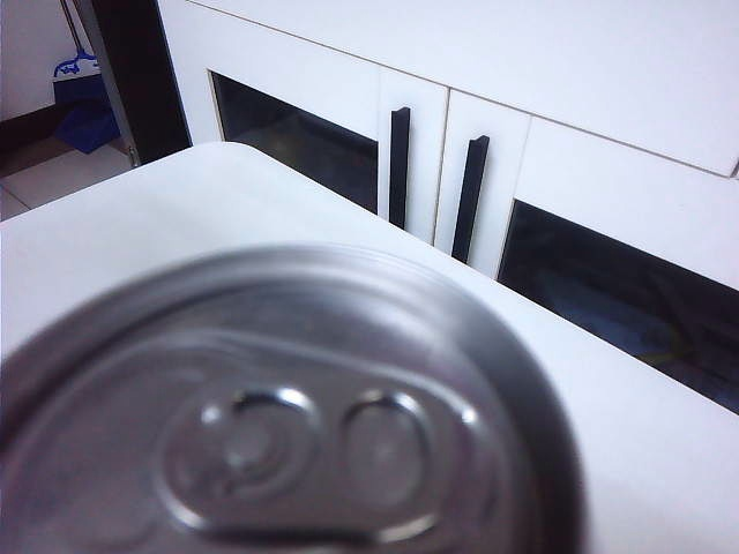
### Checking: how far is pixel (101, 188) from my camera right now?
around 50.0 cm

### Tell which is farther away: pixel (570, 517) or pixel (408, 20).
pixel (408, 20)

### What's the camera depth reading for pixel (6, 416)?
around 29.4 cm

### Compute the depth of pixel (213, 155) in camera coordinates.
around 55.2 cm

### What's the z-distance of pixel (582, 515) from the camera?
around 27.7 cm

